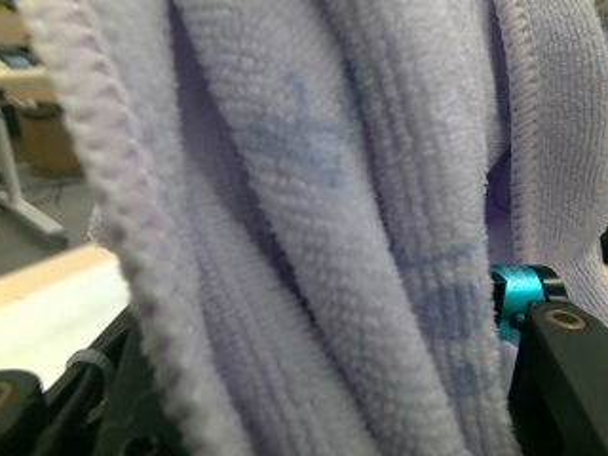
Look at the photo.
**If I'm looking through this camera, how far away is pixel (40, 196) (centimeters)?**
192.5

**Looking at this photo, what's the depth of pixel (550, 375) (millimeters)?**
66

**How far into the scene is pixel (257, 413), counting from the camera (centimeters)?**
5.7

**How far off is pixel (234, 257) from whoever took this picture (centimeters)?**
6.0

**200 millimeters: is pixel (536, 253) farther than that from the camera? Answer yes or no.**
no

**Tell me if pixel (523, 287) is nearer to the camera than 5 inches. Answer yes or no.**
yes

